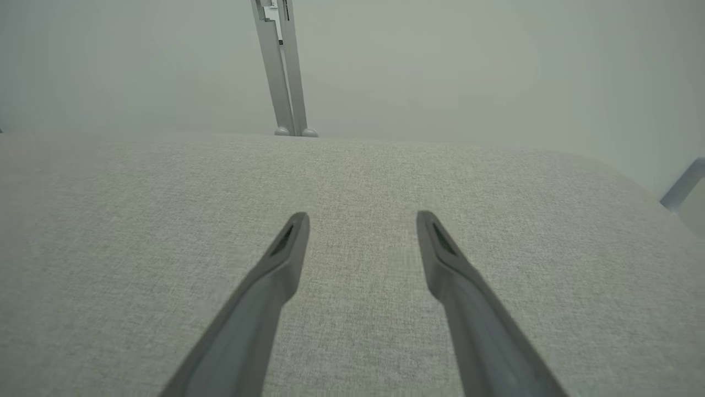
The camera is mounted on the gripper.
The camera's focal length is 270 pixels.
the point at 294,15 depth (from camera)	52.0 cm
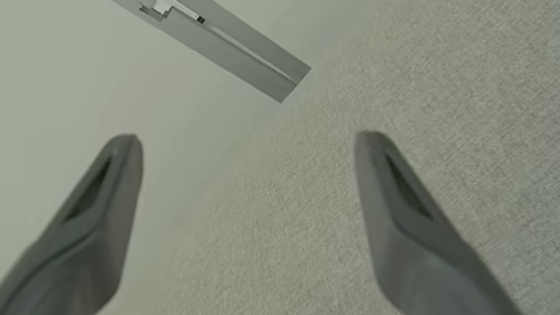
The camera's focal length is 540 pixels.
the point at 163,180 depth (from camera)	91.4 cm
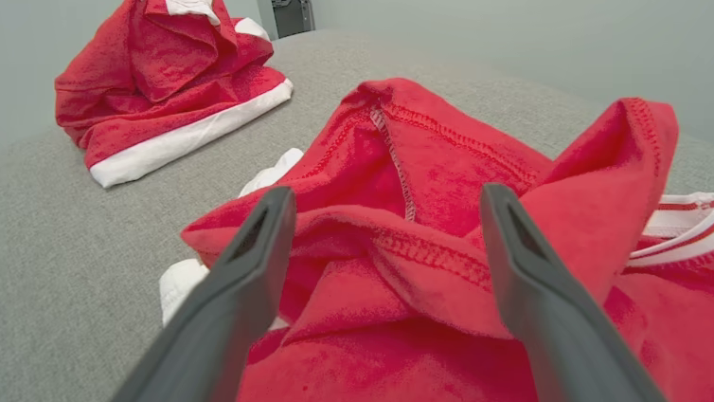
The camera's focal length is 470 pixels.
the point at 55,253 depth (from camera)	31.0 cm
